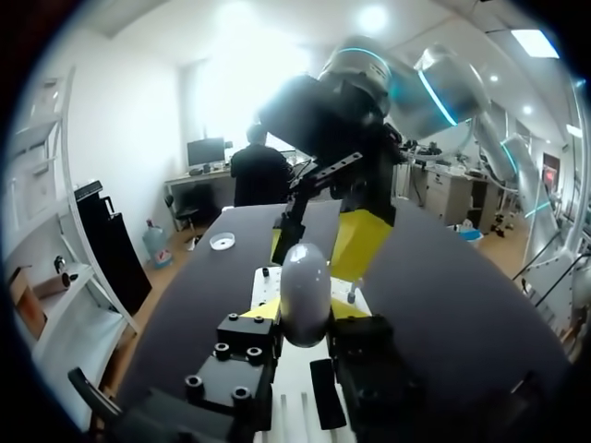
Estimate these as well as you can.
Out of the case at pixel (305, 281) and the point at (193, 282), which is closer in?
The closer one is the case at pixel (305, 281).

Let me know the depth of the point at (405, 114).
22 cm, roughly.

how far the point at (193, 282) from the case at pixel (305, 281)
approx 32 cm

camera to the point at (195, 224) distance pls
It's 241 cm away.

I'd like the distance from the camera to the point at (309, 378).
Close to 15 cm.

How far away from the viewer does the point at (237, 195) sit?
177 cm, roughly.

